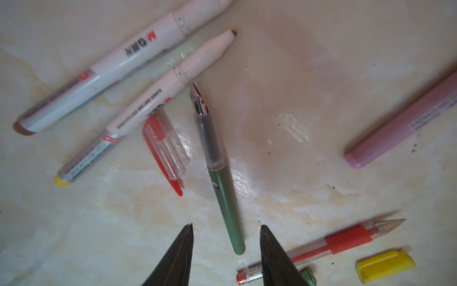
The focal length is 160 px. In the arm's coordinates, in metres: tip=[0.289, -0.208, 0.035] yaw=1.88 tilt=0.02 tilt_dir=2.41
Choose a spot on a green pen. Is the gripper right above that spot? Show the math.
Green pen: at (224, 198)
Spot straight below the gripper: (223, 211)
Error right in the picture ≈ 0.001 m
Error up in the picture ≈ 0.012 m
Picture right, in the arm's axes = (cos(yaw), sin(yaw)) = (cos(1.88), sin(1.88)) = (-0.304, 0.953)
Picture up, in the arm's axes = (-sin(yaw), cos(yaw)) = (-0.953, -0.304)
Move = error right * picture right + error up * picture up = 0.001 * (-0.304, 0.953) + 0.012 * (-0.953, -0.304) = (-0.012, -0.003) m
Goal = tip + move = (0.289, -0.208) + (-0.012, -0.003) = (0.277, -0.211) m
Distance to move = sqrt((-0.012)^2 + (-0.003)^2) = 0.012 m
Lined up (within 0.02 m)? 0.012 < 0.02, so yes
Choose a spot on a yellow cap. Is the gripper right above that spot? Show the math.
Yellow cap: at (385, 266)
Spot straight below the gripper: (223, 211)
Error right in the picture ≈ 0.135 m
Error up in the picture ≈ -0.059 m
Picture right, in the arm's axes = (cos(yaw), sin(yaw)) = (cos(1.88), sin(1.88)) = (-0.304, 0.953)
Picture up, in the arm's axes = (-sin(yaw), cos(yaw)) = (-0.953, -0.304)
Move = error right * picture right + error up * picture up = 0.135 * (-0.304, 0.953) + (-0.059) * (-0.953, -0.304) = (0.015, 0.147) m
Goal = tip + move = (0.289, -0.208) + (0.015, 0.147) = (0.304, -0.061) m
Distance to move = sqrt(0.015^2 + 0.147^2) = 0.148 m
Lined up (within 0.02 m)? 0.148 >= 0.02, so no
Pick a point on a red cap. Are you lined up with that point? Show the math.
Red cap: at (165, 148)
Spot straight below the gripper: (223, 211)
Error right in the picture ≈ -0.034 m
Error up in the picture ≈ 0.041 m
Picture right, in the arm's axes = (cos(yaw), sin(yaw)) = (cos(1.88), sin(1.88)) = (-0.304, 0.953)
Picture up, in the arm's axes = (-sin(yaw), cos(yaw)) = (-0.953, -0.304)
Move = error right * picture right + error up * picture up = -0.034 * (-0.304, 0.953) + 0.041 * (-0.953, -0.304) = (-0.029, -0.045) m
Goal = tip + move = (0.289, -0.208) + (-0.029, -0.045) = (0.260, -0.253) m
Distance to move = sqrt((-0.029)^2 + (-0.045)^2) = 0.054 m
Lined up (within 0.02 m)? 0.054 >= 0.02, so no
